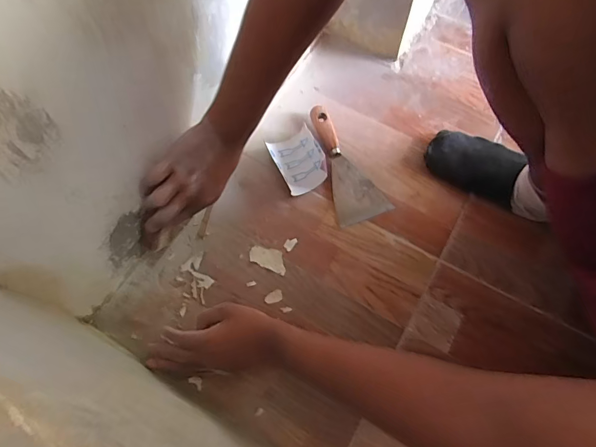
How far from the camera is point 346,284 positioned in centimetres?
52.5

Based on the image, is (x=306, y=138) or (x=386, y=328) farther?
(x=306, y=138)

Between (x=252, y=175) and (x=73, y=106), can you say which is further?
(x=252, y=175)

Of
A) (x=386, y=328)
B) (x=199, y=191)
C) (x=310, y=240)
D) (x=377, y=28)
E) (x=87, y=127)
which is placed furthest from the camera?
(x=377, y=28)

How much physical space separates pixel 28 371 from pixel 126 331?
1.045 feet

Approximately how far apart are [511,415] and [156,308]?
42.3 cm

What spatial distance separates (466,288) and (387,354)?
23.1 cm

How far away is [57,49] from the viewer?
0.928 feet

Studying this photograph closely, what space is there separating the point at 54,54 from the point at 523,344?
57.9 cm

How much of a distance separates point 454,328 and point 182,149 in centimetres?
41.3

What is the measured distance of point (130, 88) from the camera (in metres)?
0.36

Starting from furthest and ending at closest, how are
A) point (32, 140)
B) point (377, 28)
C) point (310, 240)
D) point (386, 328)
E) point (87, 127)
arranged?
point (377, 28) > point (310, 240) > point (386, 328) > point (87, 127) > point (32, 140)

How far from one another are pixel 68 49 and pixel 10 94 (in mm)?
55

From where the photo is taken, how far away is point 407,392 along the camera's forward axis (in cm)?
29.2

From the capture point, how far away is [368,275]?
0.53m

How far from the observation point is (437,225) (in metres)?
0.56

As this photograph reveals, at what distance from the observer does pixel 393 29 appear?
0.64m

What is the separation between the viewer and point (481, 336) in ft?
1.60

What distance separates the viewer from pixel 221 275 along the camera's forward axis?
1.721 ft

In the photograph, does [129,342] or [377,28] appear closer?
[129,342]

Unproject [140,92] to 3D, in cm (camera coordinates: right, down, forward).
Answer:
(-15.8, -13.2, 37.9)

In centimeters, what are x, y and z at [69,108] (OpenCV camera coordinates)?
(-19.3, -9.7, 31.6)

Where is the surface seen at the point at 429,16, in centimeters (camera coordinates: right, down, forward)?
(26.1, -41.0, 74.4)
